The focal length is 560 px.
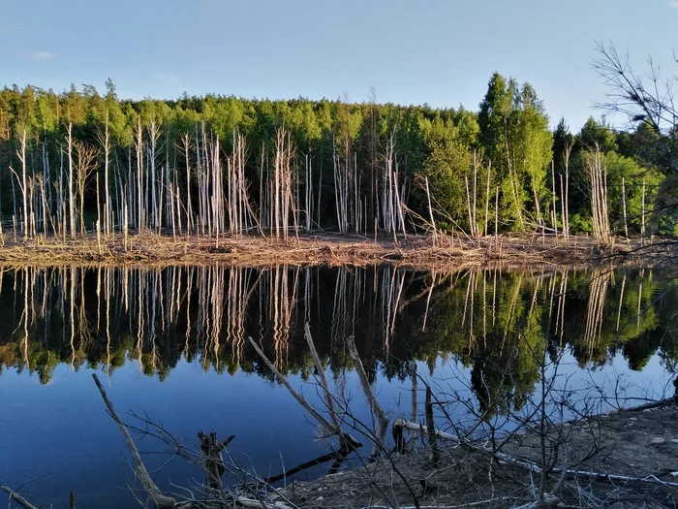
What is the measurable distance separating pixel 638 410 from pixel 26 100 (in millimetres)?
64902

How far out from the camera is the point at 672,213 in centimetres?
550

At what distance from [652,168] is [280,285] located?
52.5 ft

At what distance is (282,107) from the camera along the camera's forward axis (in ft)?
163

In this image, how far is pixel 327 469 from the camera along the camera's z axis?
637 centimetres

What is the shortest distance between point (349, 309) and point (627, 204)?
26070 millimetres

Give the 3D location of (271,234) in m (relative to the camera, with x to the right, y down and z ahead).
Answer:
(-3.69, -1.11, 30.86)

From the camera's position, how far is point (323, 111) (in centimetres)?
5894

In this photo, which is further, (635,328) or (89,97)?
(89,97)

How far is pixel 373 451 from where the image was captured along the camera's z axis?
6.29m

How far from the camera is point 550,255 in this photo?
29.2 m

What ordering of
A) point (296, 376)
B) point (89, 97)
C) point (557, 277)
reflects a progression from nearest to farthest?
point (296, 376), point (557, 277), point (89, 97)

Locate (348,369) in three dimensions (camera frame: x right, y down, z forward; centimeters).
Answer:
(17, 209, 1021)

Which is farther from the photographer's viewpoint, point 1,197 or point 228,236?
point 1,197

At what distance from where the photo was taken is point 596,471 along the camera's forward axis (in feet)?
16.7

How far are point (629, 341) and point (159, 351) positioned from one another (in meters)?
10.3

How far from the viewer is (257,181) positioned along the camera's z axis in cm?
4494

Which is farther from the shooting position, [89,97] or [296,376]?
[89,97]

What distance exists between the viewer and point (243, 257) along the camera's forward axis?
2775cm

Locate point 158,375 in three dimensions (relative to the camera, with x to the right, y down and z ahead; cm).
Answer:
(-324, 217, 1011)

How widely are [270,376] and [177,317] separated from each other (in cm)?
588

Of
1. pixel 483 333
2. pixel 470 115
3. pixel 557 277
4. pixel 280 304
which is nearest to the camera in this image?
pixel 483 333

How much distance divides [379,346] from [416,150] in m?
30.0
